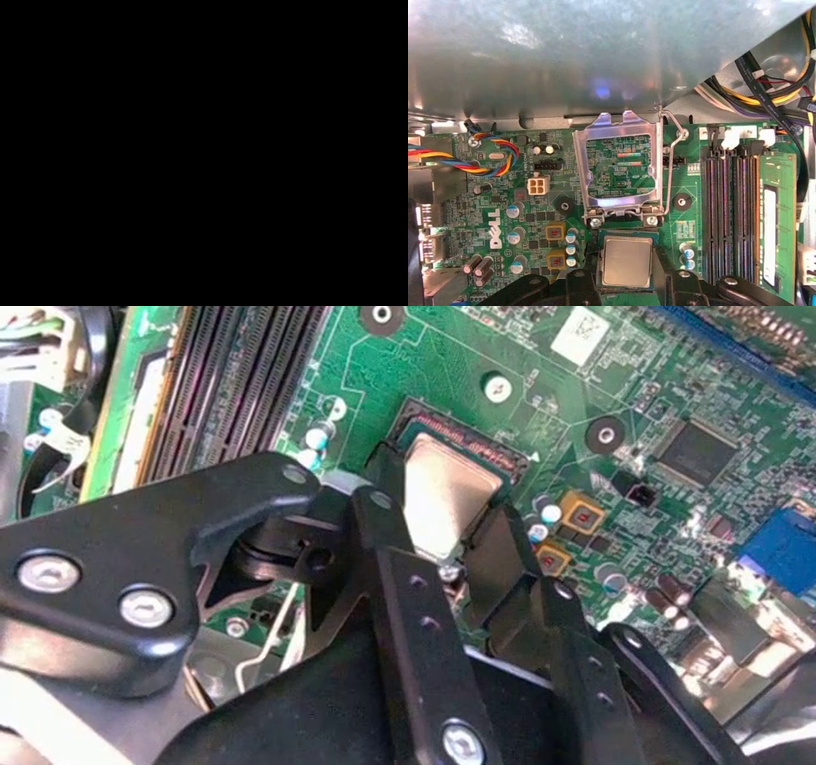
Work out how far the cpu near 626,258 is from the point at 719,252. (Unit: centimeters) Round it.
Approximately 6 centimeters.
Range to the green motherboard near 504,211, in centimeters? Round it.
Approximately 16 centimeters.
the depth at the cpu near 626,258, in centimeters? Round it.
Approximately 16 centimeters.
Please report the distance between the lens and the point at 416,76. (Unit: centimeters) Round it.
Approximately 7 centimeters.
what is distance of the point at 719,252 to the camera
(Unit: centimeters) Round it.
Approximately 16 centimeters.
